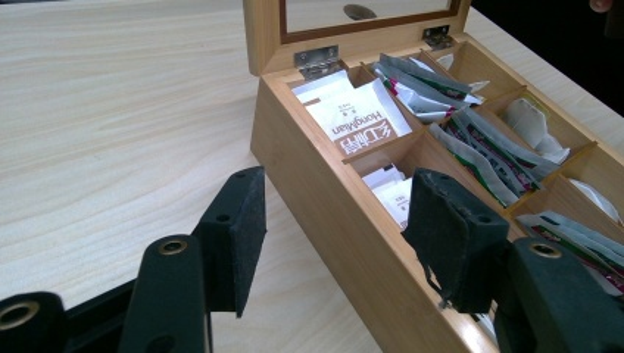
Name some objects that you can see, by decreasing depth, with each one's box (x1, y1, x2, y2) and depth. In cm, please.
white tea bag: [437, 53, 455, 71]; 29.0 cm
white tea bag: [503, 99, 547, 149]; 26.5 cm
tea bag packet: [503, 97, 570, 165]; 26.5 cm
tea bag packet: [380, 54, 471, 100]; 23.0 cm
tea bag packet: [293, 69, 355, 104]; 22.4 cm
tea bag packet: [570, 179, 623, 225]; 22.3 cm
tea bag packet: [306, 79, 411, 156]; 21.4 cm
tea bag packet: [446, 109, 540, 197]; 21.1 cm
tea bag packet: [372, 178, 412, 231]; 20.1 cm
tea bag packet: [430, 124, 518, 207]; 20.1 cm
wooden tea box: [244, 0, 624, 352]; 17.4 cm
tea bag packet: [517, 210, 624, 296]; 16.5 cm

